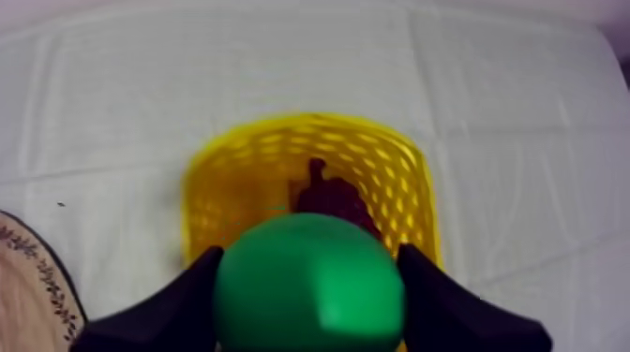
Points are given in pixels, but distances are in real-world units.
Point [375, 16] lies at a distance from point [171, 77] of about 25.2 centimetres.
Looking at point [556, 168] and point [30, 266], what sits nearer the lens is point [30, 266].
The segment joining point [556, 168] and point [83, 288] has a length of 57.5 centimetres.
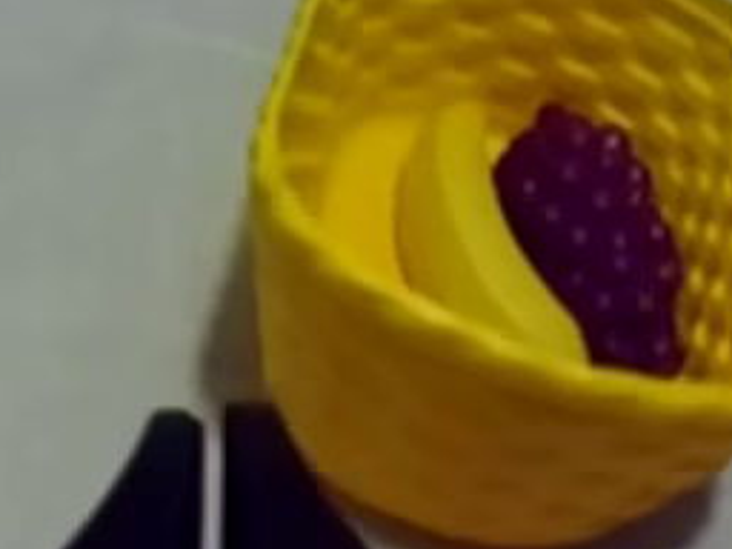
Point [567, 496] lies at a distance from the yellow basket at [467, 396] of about 5.8 centimetres.
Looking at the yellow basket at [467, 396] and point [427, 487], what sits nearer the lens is the yellow basket at [467, 396].
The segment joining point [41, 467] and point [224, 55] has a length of 21.5 centimetres.
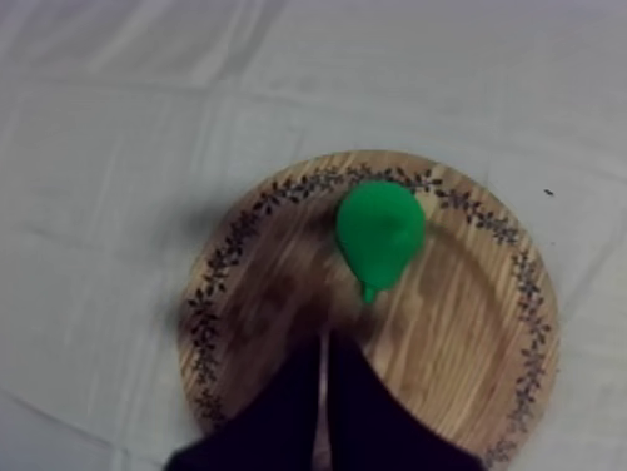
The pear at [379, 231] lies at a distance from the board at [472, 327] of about 11.7 centimetres.
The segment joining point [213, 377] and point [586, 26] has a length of 48.6 centimetres.
